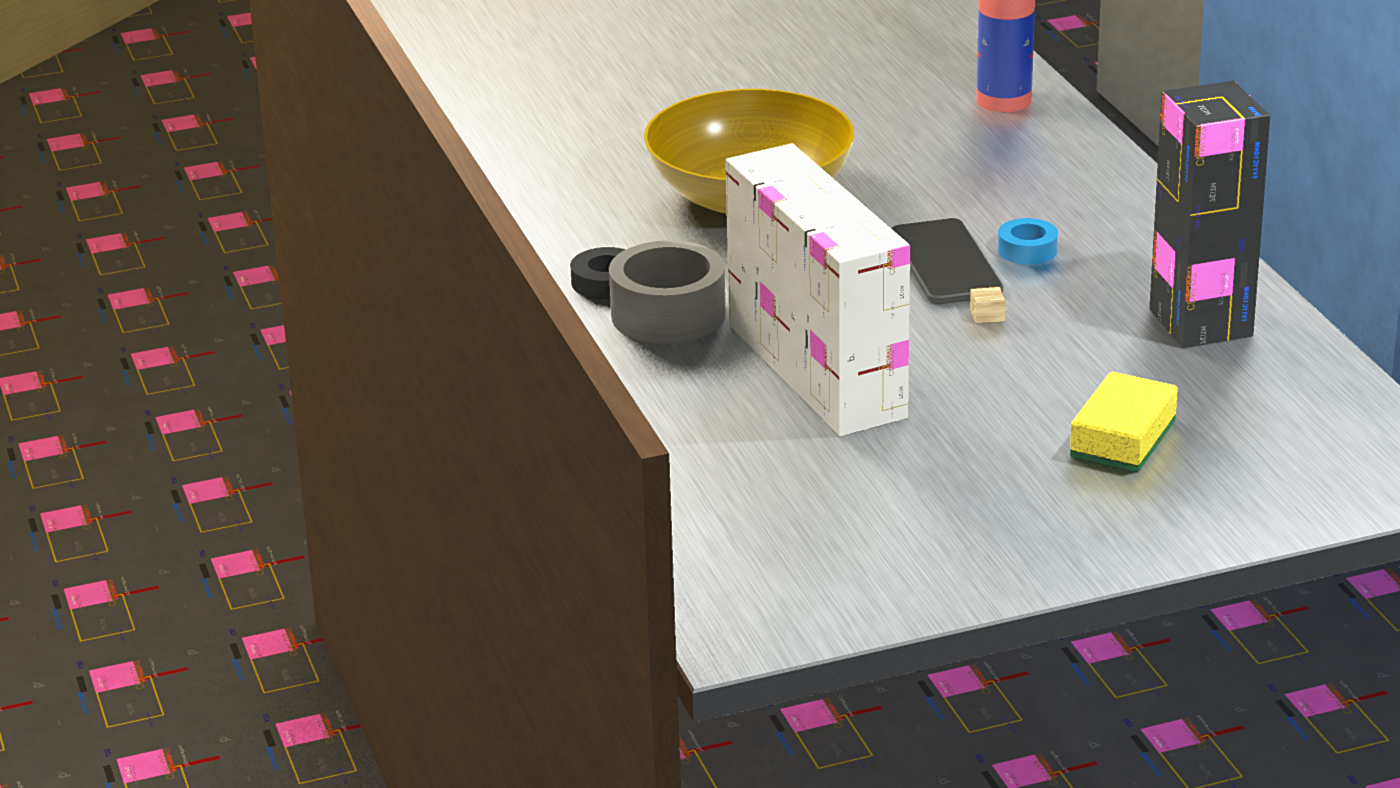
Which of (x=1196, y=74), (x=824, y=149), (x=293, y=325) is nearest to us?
(x=824, y=149)

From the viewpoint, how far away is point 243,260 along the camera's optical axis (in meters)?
4.550

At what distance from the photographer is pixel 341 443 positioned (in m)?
3.308

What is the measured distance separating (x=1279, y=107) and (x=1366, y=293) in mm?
309

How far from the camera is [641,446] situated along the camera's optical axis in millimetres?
2132

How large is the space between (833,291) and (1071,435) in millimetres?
225

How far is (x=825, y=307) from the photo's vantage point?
8.217 ft

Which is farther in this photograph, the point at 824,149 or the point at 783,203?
the point at 824,149

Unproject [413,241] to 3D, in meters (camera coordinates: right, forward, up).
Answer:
(-0.252, 2.728, 0.134)

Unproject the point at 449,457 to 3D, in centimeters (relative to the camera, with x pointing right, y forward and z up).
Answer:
(-22.3, 275.9, -5.7)

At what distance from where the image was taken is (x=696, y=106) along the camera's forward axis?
296.4 centimetres

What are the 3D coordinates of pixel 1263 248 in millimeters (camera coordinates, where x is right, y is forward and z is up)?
(804, 4416, 208)

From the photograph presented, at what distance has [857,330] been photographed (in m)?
2.498

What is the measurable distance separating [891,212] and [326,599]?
104.8cm

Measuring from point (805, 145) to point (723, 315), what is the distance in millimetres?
309

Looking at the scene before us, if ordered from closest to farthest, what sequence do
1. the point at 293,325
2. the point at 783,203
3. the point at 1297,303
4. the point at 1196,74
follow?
the point at 783,203, the point at 1297,303, the point at 293,325, the point at 1196,74

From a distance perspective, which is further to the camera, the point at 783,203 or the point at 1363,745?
the point at 1363,745

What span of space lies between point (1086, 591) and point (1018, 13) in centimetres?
84.7

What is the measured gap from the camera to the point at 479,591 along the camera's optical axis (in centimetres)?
274.5

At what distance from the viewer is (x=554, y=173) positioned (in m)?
2.970

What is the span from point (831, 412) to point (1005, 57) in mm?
627

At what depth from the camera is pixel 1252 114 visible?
8.398 feet

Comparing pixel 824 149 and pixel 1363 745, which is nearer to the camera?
pixel 824 149
